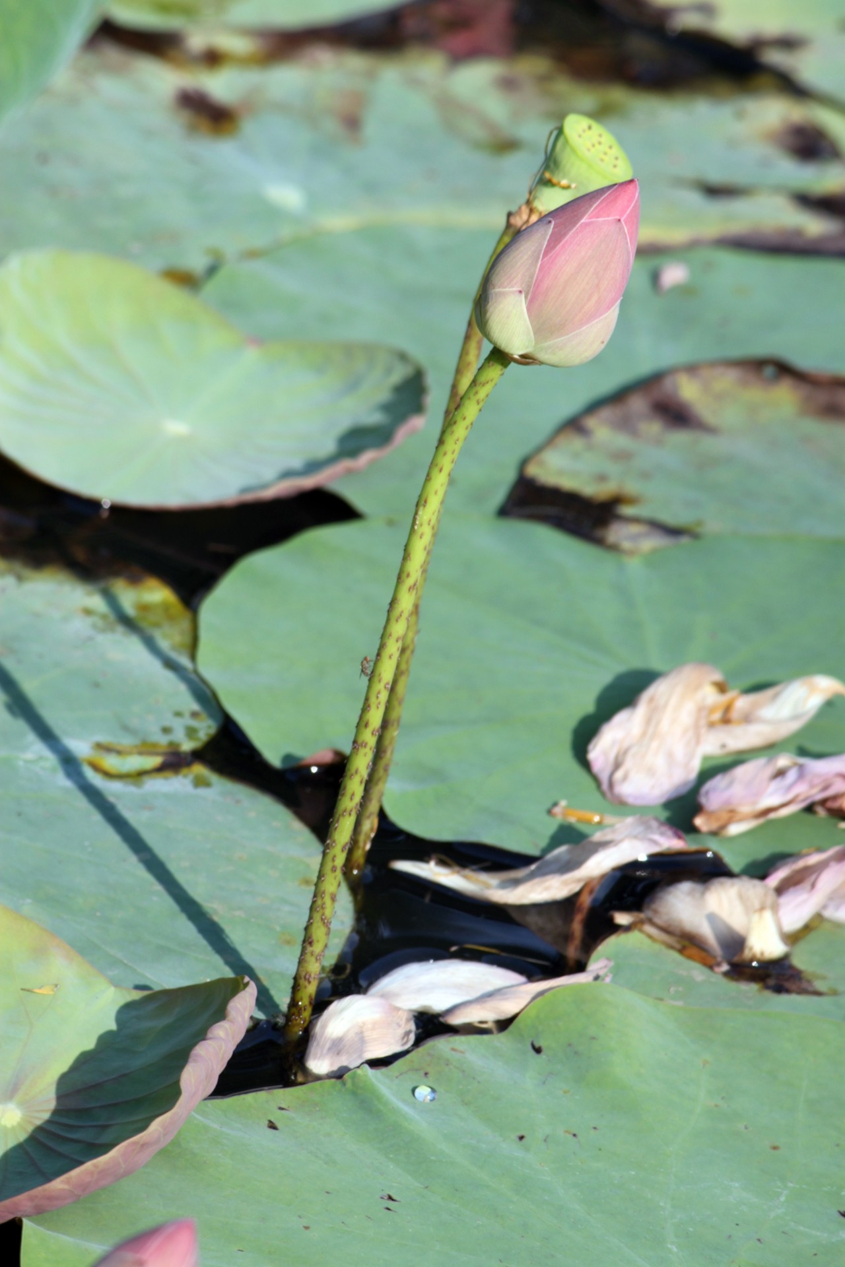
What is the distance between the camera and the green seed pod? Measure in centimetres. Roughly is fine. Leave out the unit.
79

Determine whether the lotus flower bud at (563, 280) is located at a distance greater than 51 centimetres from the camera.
yes

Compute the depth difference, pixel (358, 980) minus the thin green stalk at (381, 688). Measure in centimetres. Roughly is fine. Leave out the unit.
18

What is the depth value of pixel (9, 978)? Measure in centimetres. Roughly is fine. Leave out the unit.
85

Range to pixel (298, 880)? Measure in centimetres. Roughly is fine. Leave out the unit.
101

